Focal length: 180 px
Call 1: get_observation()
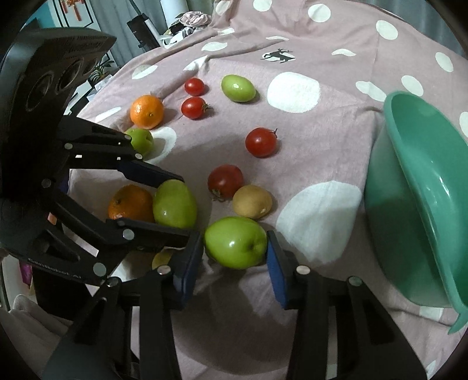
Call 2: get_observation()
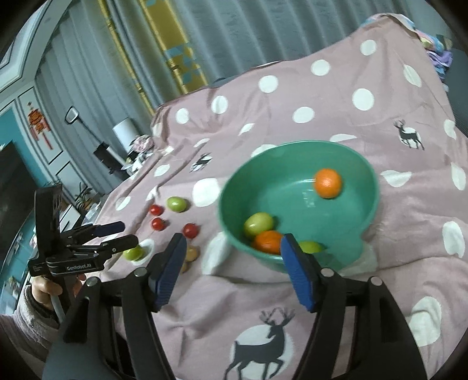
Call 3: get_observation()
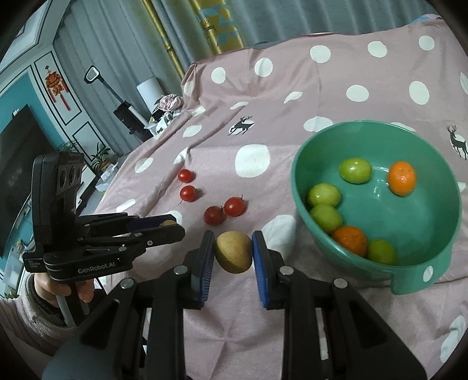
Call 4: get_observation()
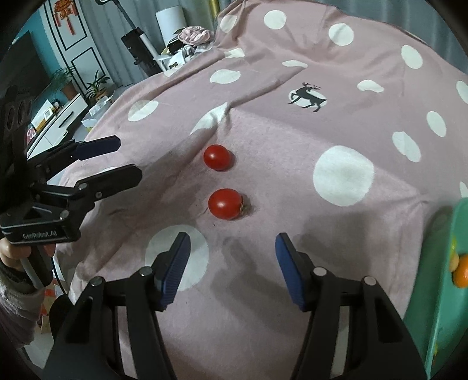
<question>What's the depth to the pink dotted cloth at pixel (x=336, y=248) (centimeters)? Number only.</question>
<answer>14.2</answer>
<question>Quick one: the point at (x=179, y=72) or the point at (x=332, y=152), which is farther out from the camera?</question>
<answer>point at (x=179, y=72)</answer>
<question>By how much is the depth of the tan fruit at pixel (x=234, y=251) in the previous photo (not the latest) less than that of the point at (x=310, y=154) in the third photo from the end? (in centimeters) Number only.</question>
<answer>16.8</answer>
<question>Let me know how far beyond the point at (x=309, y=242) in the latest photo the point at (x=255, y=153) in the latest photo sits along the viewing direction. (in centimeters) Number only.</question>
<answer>5.5</answer>
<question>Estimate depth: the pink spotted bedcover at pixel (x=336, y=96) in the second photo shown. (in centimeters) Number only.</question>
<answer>42.2</answer>
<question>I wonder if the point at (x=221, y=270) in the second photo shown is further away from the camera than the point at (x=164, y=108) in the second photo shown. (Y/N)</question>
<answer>N</answer>
